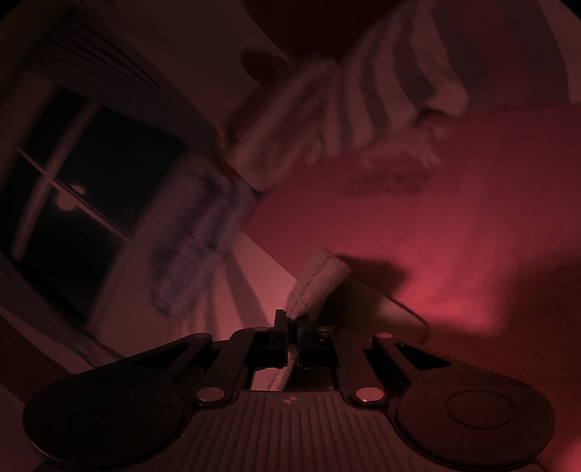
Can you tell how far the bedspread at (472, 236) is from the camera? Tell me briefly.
Close to 15.0 centimeters.
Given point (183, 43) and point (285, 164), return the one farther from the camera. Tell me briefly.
point (183, 43)
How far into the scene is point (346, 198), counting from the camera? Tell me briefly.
The camera is 34.6 centimeters from point (346, 198).
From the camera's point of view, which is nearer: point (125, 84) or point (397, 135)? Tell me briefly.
Point (397, 135) is closer to the camera.
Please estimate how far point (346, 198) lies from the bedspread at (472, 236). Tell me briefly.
I'd say 21.0 centimeters.
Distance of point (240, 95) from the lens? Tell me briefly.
It's roughly 151.8 centimeters from the lens.
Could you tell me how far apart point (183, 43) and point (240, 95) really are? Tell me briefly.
Roughly 53.3 centimeters in a straight line.
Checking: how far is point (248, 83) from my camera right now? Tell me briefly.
Roughly 132.0 centimeters.
